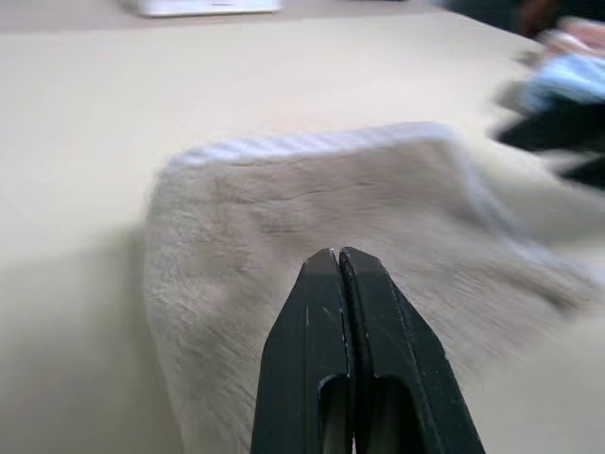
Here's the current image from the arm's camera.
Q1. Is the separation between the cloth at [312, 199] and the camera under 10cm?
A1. No

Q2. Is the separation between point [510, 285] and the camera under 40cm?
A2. Yes

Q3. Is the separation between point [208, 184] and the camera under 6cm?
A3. No

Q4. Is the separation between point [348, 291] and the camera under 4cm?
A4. No

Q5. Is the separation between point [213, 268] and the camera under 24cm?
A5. Yes

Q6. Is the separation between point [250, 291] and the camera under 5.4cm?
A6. No

